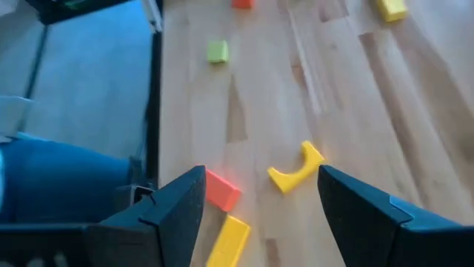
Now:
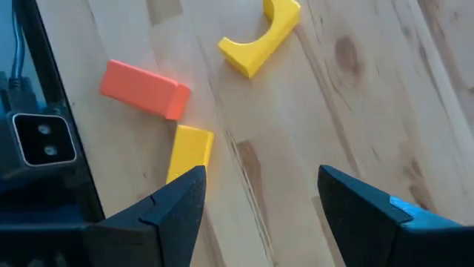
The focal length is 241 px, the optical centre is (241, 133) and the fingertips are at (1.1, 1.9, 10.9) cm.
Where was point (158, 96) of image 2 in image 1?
[222, 195]
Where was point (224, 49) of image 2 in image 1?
[271, 174]
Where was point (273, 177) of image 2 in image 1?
out of view
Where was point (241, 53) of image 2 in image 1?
[280, 179]
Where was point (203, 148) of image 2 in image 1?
[241, 237]
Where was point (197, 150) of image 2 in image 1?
[237, 237]
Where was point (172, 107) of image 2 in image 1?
[228, 203]
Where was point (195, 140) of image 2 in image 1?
[237, 229]
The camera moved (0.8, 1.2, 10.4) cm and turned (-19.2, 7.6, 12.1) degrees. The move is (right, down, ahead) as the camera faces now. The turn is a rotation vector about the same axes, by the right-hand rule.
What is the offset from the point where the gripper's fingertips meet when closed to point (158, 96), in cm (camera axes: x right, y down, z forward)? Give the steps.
In image 1: (222, 195)
Lens distortion: small
Without the rotation = (222, 195) rotated by (19.2, -7.6, -12.1) degrees = (195, 120)
Parallax in x = 195 − 158 = 37 px
Pixels from centre = 195 − 241 = -46 px
Depth = (focal length × move right − pixels from centre × move ahead) ÷ parallax = (241 × 0.8 − (-46) × 10.4) ÷ 37 = (192.8 − (-478.4)) ÷ 37 = 671.2 ÷ 37 = 18.1 cm
Right of the camera = (x − centre x) × depth ÷ focal length = (158 − 241) × 18.1 ÷ 241 = -6.2 cm
Down from the camera = (y − centre y) × depth ÷ focal length = (96 − 133) × 18.1 ÷ 241 = -2.8 cm
From the fingertips = (right, down, depth) − fingertips = (-6.2, -2.8, 18.1) − (1.1, 1.9, 10.9) = (-7.3, -4.7, 7.2) cm
Would the fingertips close on that exact spot? no
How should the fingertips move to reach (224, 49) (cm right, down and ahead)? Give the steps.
In image 1: (271, 174)
Lens distortion: small
Without the rotation = (271, 174) rotated by (19.2, -7.6, -12.1) degrees = (238, 89)
Parallax in y = 89 − 49 = 40 px
Pixels from centre = 89 − 133 = -44 px
Depth = (focal length × move down − pixels from centre × move ahead) ÷ parallax = (241 × 1.2 − (-44) × 10.4) ÷ 40 = (289.2 − (-457.6)) ÷ 40 = 746.8 ÷ 40 = 18.7 cm
Right of the camera = (x − centre x) × depth ÷ focal length = (224 − 241) × 18.7 ÷ 241 = -1.3 cm
Down from the camera = (y − centre y) × depth ÷ focal length = (49 − 133) × 18.7 ÷ 241 = -6.5 cm
From the fingertips = (right, down, depth) − fingertips = (-1.3, -6.5, 18.7) − (1.1, 1.9, 10.9) = (-2.4, -8.4, 7.8) cm
Would the fingertips close on that exact spot? no
